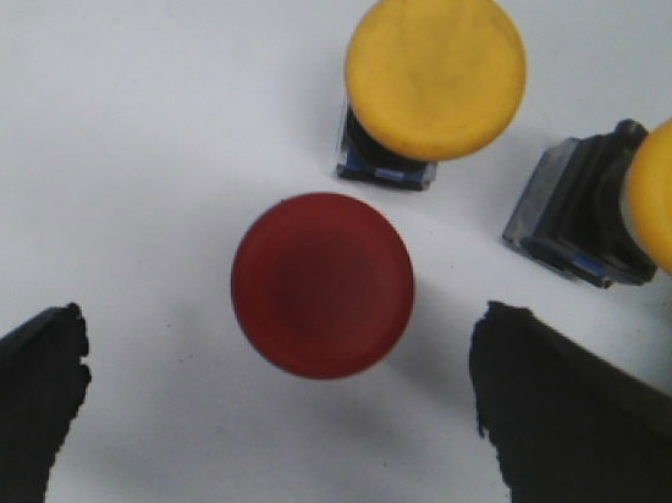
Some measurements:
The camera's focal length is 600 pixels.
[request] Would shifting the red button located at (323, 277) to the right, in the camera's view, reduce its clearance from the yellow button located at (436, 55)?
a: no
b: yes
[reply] b
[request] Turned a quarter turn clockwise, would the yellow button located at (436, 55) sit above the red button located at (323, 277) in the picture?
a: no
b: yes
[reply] a
